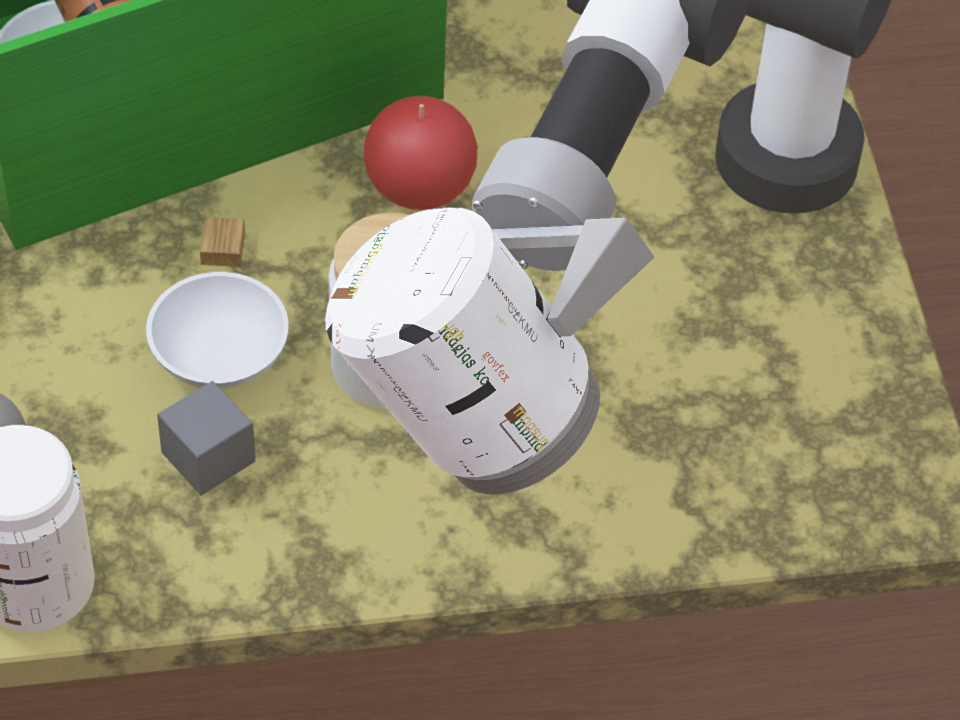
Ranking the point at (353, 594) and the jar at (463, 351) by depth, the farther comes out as the point at (353, 594).
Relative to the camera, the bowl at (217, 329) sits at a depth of 1.6 m.
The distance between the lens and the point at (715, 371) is 1.6 m.
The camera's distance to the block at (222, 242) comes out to 1.6 m.
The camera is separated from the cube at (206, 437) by 1.5 m.
